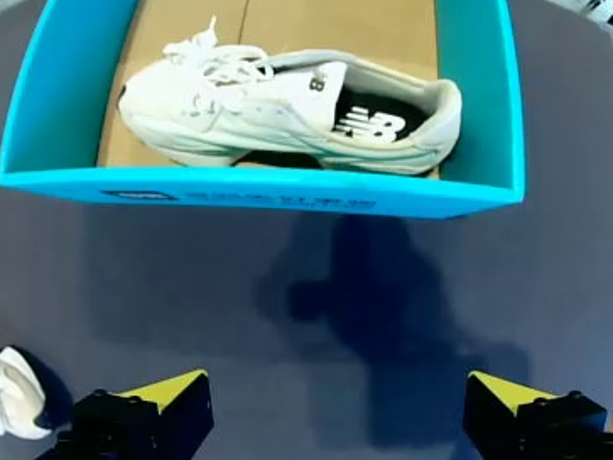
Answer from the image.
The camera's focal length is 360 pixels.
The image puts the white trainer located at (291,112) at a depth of 0.21 m.
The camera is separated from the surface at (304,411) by 0.32 m.
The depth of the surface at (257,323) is 0.33 m.
